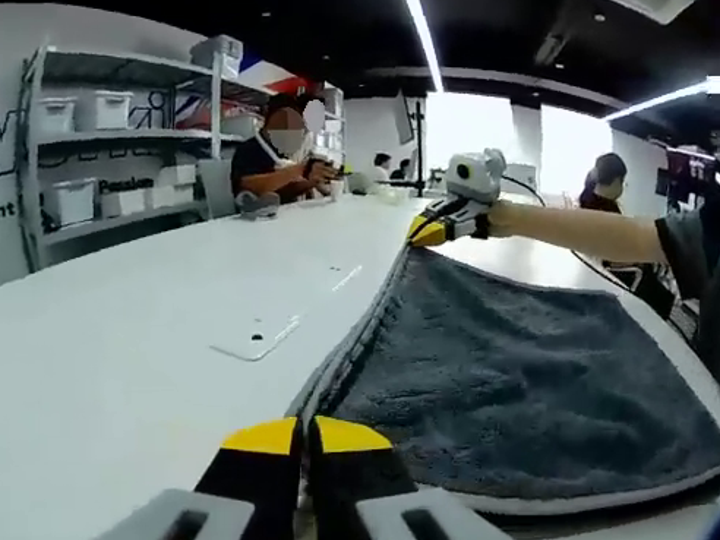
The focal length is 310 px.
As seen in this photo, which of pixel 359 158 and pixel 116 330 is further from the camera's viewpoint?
pixel 359 158

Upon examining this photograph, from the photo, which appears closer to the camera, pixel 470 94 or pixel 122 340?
pixel 122 340

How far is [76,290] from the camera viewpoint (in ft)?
1.123

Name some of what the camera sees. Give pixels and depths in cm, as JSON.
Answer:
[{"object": "dark grey towel", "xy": [530, 375], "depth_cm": 19.6}, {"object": "white table", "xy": [75, 375], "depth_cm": 17.3}]

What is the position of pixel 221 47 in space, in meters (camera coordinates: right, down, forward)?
(-1.240, -2.179, 2.186)

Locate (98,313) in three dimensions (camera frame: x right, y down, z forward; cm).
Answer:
(-32.8, 5.5, 28.5)

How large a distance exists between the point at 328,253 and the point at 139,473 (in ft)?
1.633

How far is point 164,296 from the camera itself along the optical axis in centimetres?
35.3

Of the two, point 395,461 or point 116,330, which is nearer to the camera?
point 395,461

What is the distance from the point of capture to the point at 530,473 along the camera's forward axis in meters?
0.114

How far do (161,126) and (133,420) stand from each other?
3.261m

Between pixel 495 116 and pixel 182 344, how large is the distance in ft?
23.821

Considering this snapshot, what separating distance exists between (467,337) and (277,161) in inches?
54.68

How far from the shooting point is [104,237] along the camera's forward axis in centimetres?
189.9

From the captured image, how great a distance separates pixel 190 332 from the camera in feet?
0.905

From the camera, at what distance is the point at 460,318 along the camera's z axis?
0.293 meters

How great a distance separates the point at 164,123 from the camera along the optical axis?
239.5cm

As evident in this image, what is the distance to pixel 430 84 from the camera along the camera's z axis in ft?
18.843
